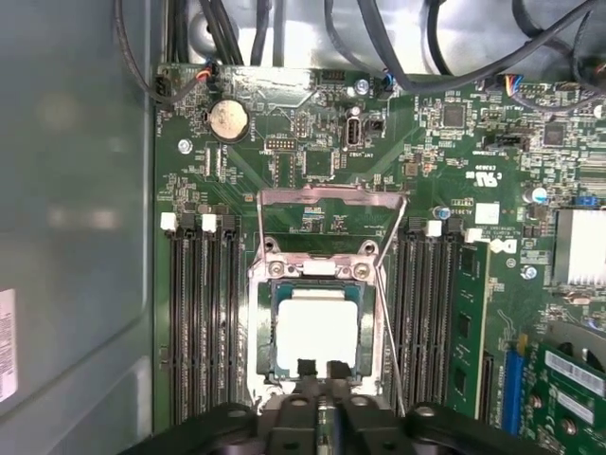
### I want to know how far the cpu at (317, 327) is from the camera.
approximately 20.5 cm

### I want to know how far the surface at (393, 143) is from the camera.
approximately 20.9 cm

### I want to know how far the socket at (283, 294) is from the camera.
approximately 20.6 cm

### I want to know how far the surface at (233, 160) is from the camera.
approximately 20.6 cm

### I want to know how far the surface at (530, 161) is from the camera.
approximately 21.2 cm

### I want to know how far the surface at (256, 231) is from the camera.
approximately 20.9 cm

